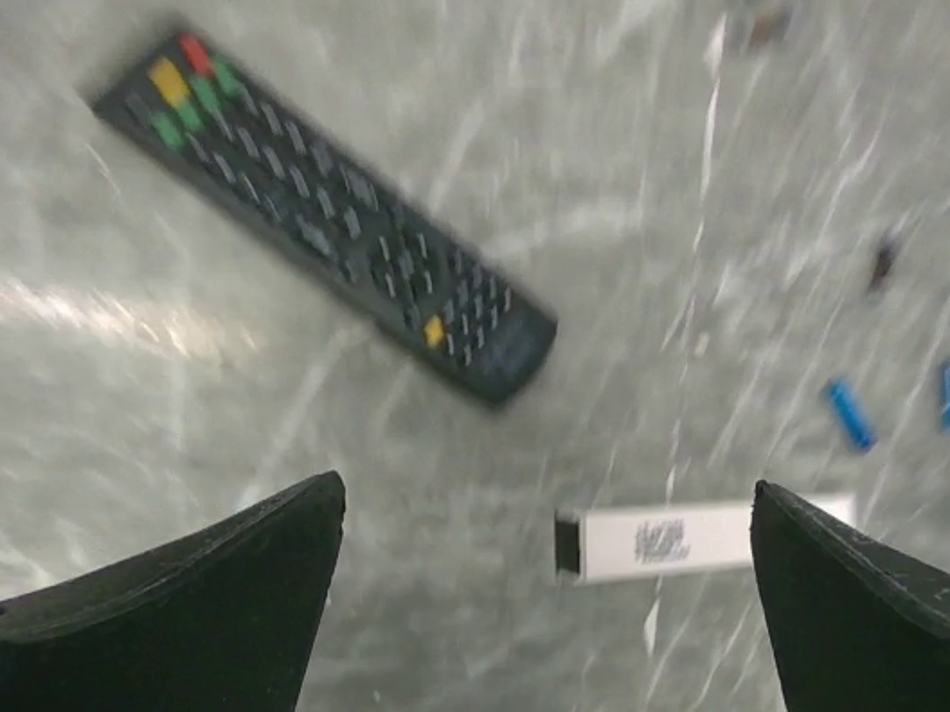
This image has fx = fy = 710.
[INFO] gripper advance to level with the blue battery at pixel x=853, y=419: 161 millimetres
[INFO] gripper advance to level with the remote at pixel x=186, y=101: 162 millimetres
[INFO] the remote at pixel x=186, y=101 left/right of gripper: left
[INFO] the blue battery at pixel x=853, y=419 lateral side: right
